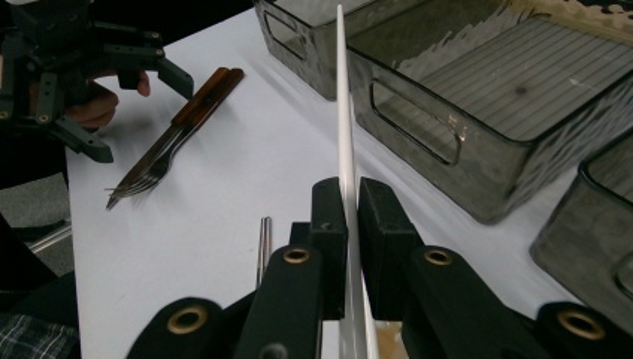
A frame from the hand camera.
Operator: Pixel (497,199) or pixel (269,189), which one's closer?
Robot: pixel (497,199)
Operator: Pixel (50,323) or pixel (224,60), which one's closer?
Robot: pixel (50,323)
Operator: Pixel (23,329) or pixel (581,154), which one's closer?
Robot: pixel (581,154)
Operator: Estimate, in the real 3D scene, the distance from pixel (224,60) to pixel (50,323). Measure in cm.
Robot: approx. 33.4 cm
